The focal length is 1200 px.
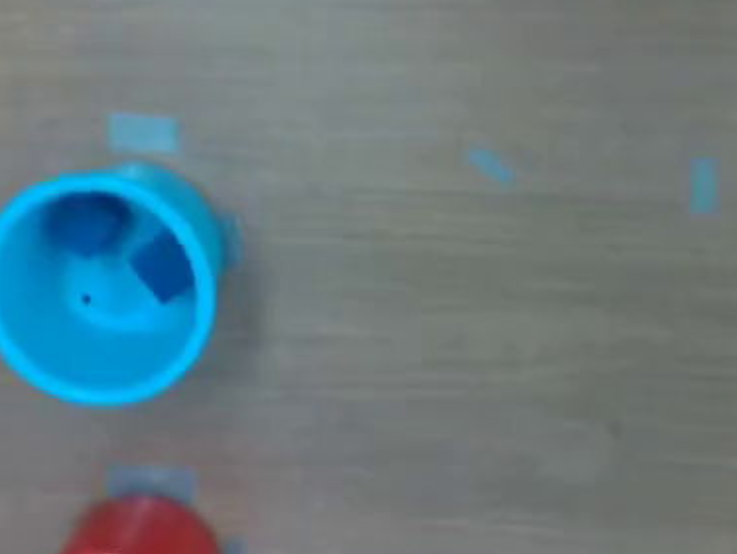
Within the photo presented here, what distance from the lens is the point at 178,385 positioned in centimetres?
58.5

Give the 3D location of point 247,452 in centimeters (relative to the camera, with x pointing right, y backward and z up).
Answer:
(-6.0, -59.4, -8.6)

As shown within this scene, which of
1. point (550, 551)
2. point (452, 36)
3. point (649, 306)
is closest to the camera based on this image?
point (452, 36)

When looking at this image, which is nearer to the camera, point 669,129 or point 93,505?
point 669,129

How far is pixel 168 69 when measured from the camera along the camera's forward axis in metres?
0.538

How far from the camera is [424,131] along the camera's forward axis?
54.1cm

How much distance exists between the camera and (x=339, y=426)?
1.928 feet

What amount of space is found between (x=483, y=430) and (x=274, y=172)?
160 millimetres

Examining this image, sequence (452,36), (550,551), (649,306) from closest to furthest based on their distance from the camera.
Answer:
1. (452,36)
2. (649,306)
3. (550,551)

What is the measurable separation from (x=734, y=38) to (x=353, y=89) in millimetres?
164

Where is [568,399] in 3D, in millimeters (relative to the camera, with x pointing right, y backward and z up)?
(94, -578, -57)

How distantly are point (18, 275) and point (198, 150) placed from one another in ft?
0.321

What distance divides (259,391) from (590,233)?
174 millimetres

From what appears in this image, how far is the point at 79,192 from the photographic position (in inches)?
20.72

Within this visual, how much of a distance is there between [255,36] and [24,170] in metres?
0.127

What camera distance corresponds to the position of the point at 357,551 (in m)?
0.608

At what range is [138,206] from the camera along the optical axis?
1.805 feet

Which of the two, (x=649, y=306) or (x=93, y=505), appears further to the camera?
(x=93, y=505)

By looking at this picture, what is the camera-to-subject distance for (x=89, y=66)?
539 millimetres

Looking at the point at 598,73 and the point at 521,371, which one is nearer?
the point at 598,73

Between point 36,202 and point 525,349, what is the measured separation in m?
0.235

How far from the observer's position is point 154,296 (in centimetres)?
56.3

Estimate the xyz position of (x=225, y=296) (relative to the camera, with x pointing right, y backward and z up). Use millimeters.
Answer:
(-68, -570, -9)
